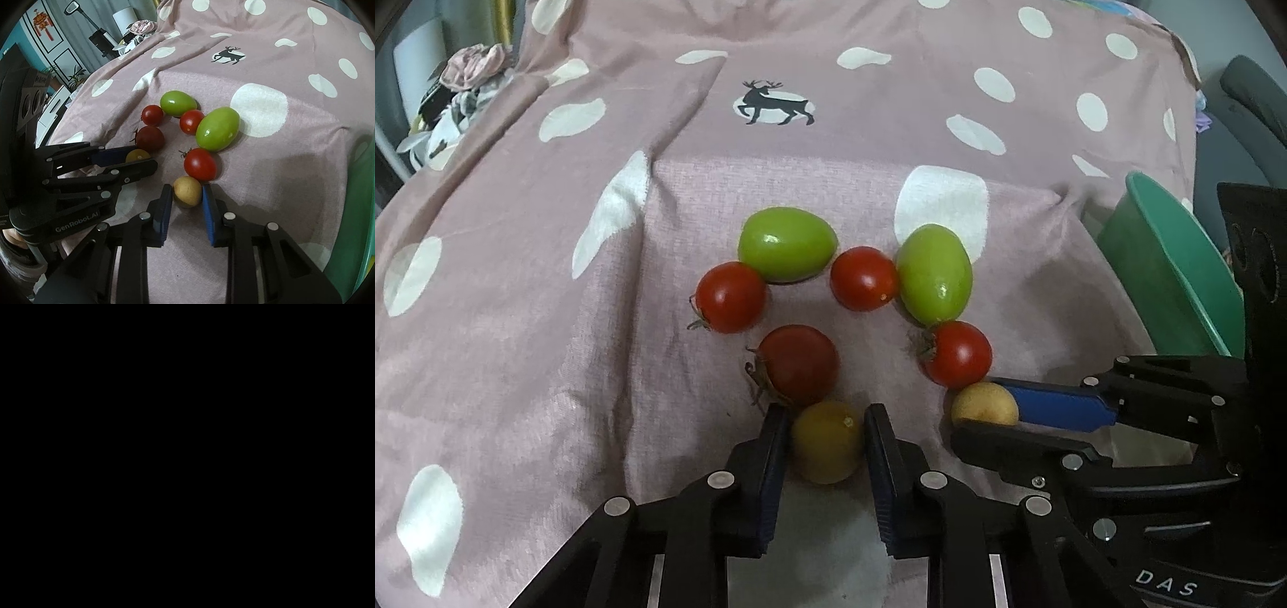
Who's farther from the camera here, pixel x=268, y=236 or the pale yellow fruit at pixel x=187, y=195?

the pale yellow fruit at pixel x=187, y=195

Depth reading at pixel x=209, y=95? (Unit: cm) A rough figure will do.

about 17 centimeters

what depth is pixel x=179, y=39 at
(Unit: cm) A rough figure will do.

about 34 centimeters

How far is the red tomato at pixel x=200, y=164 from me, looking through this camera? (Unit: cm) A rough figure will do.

about 12 centimeters

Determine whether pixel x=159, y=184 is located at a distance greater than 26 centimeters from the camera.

no

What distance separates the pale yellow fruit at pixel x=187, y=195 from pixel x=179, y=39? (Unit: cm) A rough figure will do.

about 44 centimeters

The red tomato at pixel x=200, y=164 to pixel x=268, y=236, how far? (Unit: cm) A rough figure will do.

about 8 centimeters

